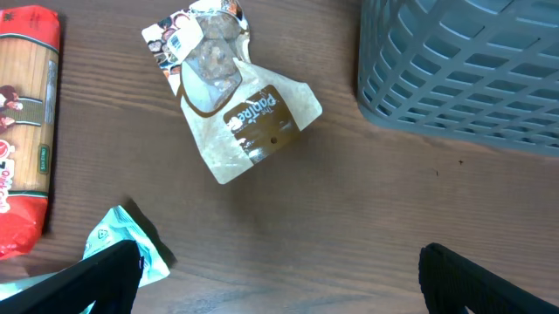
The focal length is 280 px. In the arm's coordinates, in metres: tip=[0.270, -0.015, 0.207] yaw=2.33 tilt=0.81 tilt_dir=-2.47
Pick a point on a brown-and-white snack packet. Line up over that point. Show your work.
Brown-and-white snack packet: pixel (249, 108)
Where the gripper would land: (258, 259)
Error right in the picture ~ -0.018 m
Error up in the picture ~ 0.157 m
Picture right, in the arm's axes = (cos(yaw), sin(yaw)) = (cos(2.33), sin(2.33)) = (-0.688, 0.725)
Picture up, in the arm's axes = (-sin(yaw), cos(yaw)) = (-0.725, -0.688)
Move = error right * picture right + error up * picture up = -0.018 * (-0.688, 0.725) + 0.157 * (-0.725, -0.688) = (-0.101, -0.121) m
Target = tip + move = (0.270, -0.015) + (-0.101, -0.121) = (0.169, -0.136) m
Distance to move = sqrt((-0.101)**2 + (-0.121)**2) = 0.158 m
Lined up to begin with (within 0.02 m)? 0.158 >= 0.02, so no
